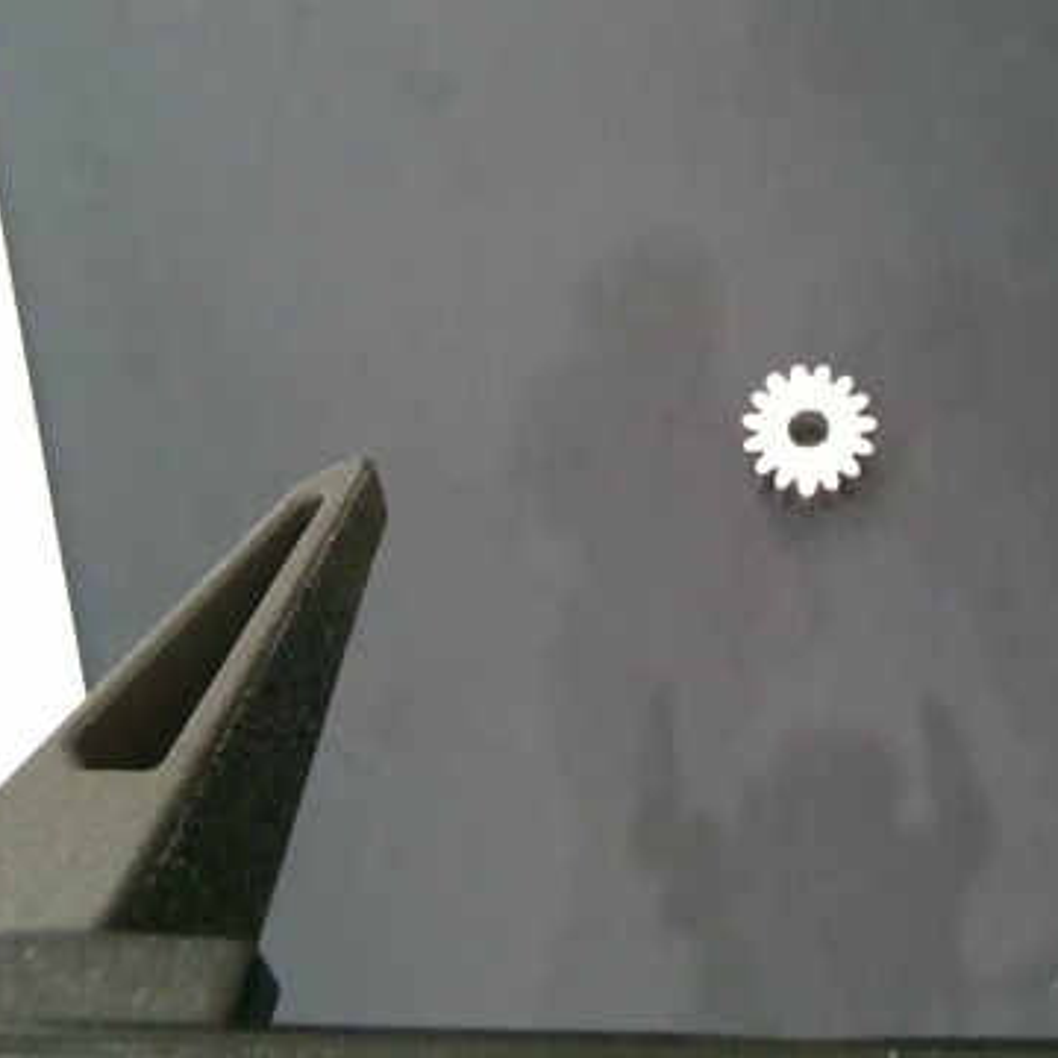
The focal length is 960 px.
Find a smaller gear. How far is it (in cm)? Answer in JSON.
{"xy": [806, 442], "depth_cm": 38.5}
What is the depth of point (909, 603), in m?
0.382
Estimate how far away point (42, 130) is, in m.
0.479
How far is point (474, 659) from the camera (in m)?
0.402
